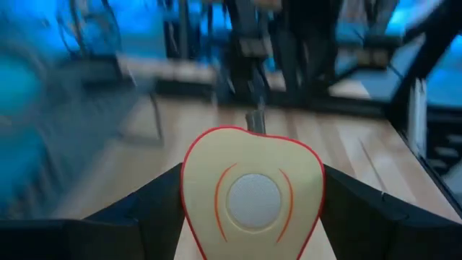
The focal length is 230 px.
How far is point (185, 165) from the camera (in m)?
0.089
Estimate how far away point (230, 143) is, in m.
0.089
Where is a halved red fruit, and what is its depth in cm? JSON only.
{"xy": [251, 189], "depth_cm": 8.7}
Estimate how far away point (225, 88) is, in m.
0.544
